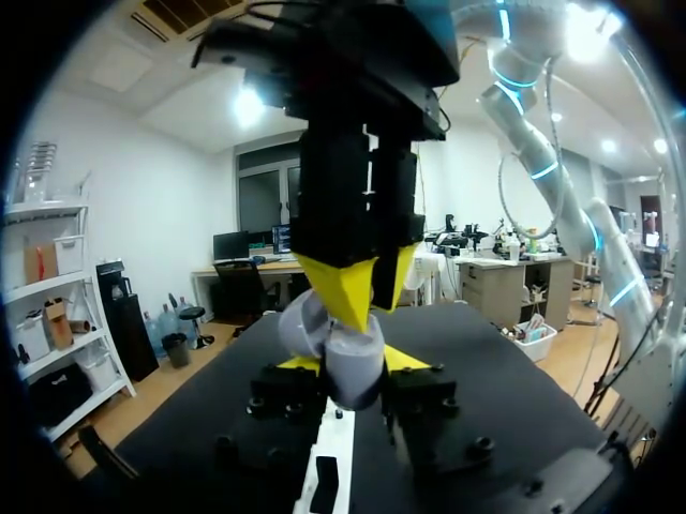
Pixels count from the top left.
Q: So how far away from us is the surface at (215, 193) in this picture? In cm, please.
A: 277.2 cm
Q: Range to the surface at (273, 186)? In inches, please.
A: 119.5 in
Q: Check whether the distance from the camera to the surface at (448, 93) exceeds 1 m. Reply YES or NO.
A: YES
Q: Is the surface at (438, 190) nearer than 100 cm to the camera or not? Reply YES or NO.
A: NO
